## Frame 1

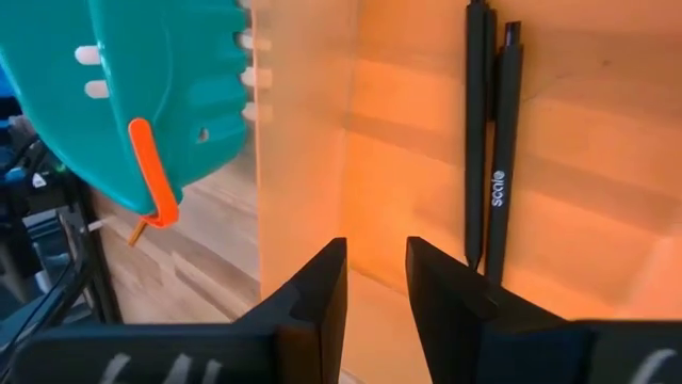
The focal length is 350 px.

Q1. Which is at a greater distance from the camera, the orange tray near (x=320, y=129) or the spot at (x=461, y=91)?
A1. The orange tray near (x=320, y=129)

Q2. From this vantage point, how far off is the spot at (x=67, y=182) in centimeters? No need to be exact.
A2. 50 cm

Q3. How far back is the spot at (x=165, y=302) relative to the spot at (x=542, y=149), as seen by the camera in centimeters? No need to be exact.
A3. 34 cm

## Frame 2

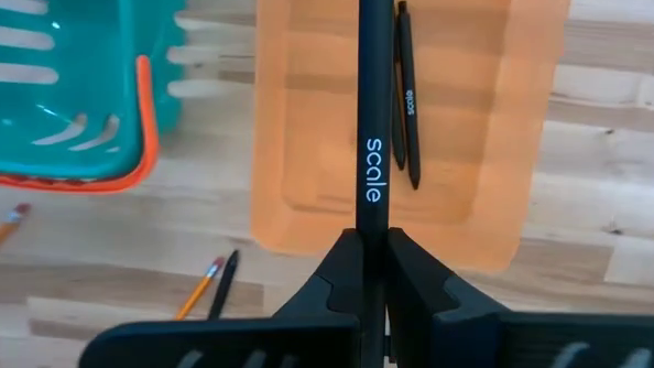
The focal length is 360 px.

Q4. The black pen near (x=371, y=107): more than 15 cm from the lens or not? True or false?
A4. False

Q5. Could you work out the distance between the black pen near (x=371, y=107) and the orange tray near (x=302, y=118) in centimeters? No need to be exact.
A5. 21 cm

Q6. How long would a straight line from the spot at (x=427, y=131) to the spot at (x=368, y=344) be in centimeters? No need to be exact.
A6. 23 cm

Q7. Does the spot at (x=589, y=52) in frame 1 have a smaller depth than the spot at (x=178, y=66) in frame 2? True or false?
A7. True

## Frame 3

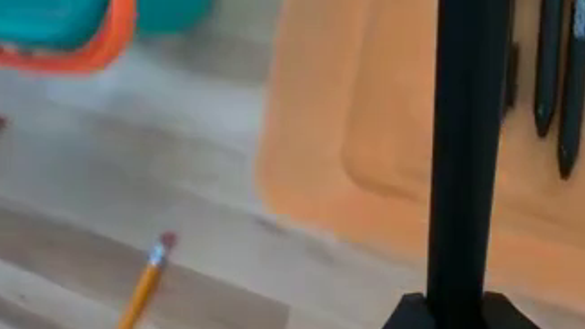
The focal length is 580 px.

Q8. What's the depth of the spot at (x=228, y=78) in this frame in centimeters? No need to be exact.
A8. 33 cm

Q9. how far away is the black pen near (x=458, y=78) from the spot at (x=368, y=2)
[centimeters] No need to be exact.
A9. 22 cm

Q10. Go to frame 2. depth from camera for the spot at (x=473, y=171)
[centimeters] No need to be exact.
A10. 30 cm

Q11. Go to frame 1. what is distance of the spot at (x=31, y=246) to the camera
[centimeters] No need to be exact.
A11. 87 cm

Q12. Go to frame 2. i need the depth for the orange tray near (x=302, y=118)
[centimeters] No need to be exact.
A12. 29 cm

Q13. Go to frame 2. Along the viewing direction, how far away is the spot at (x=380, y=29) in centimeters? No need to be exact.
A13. 9 cm

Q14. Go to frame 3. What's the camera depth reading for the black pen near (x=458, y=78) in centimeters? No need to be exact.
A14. 9 cm

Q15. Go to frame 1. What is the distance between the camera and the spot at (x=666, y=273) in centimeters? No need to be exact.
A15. 15 cm

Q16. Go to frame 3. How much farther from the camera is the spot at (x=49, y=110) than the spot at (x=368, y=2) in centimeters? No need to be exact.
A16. 10 cm

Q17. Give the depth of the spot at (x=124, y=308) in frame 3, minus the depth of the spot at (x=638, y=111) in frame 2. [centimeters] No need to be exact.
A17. 10 cm

